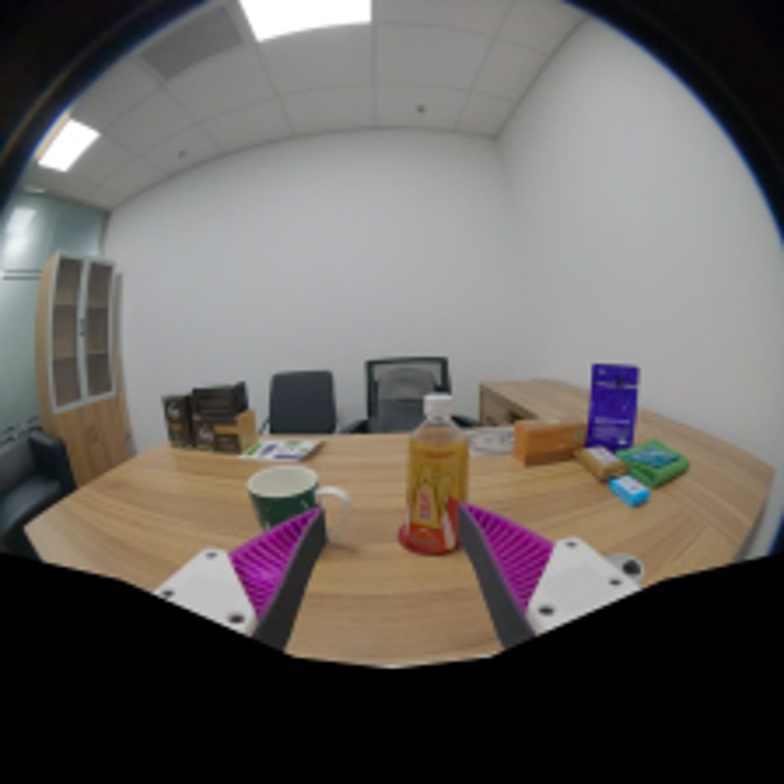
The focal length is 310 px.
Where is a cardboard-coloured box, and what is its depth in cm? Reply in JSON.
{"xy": [537, 442], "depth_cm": 54.0}
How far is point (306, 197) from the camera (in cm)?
159.6
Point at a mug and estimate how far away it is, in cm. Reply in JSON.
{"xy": [288, 484], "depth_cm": 36.3}
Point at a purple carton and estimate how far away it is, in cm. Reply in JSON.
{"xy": [614, 386], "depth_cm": 52.7}
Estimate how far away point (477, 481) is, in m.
0.514
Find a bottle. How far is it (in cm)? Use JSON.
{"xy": [435, 488], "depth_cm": 30.1}
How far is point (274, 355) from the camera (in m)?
1.768
